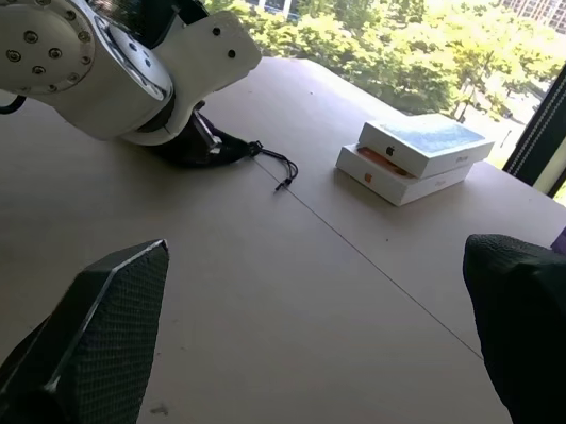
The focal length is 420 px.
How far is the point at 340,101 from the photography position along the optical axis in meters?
0.696

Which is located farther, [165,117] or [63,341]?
[165,117]

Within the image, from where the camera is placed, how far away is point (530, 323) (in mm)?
70

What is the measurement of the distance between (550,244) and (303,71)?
50.5 cm

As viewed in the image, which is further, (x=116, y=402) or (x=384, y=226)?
(x=384, y=226)

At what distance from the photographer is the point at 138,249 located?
0.297 feet

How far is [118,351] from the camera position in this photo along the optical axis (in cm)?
7.0

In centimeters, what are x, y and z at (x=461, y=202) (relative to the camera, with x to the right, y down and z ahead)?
(21.4, -1.1, 50.8)

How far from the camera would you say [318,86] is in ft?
2.410

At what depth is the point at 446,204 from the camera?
49.4 cm

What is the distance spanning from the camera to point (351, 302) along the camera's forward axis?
0.308 meters

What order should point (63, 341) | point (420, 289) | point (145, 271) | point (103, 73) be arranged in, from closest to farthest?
1. point (63, 341)
2. point (145, 271)
3. point (103, 73)
4. point (420, 289)

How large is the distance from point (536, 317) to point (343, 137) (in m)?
0.520

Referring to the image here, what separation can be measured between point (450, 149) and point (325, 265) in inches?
9.29

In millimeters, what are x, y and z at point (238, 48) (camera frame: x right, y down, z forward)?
(-30, -112, 292)

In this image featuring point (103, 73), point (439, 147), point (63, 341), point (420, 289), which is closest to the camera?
point (63, 341)

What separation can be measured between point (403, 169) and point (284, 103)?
0.243 metres

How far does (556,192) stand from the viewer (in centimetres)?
90.5

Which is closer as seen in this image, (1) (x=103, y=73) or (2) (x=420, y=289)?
(1) (x=103, y=73)

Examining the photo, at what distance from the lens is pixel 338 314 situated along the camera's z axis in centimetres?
29.5

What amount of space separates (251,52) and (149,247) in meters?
0.235

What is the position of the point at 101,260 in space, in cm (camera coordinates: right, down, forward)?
(-3.5, 1.0, 8.1)

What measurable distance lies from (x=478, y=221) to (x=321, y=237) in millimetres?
215
